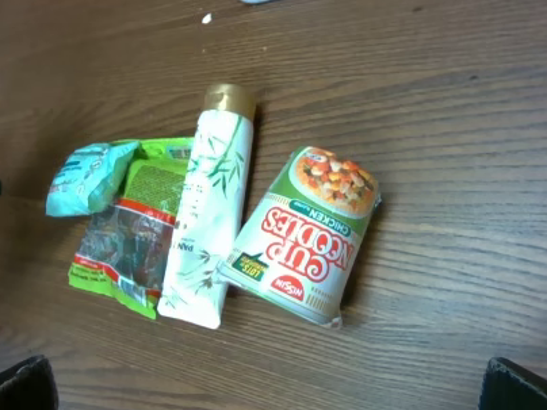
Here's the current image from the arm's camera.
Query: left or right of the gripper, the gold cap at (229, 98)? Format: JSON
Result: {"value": "left"}
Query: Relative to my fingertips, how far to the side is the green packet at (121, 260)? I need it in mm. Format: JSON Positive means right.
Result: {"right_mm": -139}
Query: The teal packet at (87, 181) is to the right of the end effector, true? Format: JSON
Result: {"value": false}
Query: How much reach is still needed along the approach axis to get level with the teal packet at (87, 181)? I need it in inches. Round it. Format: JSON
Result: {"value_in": 13}
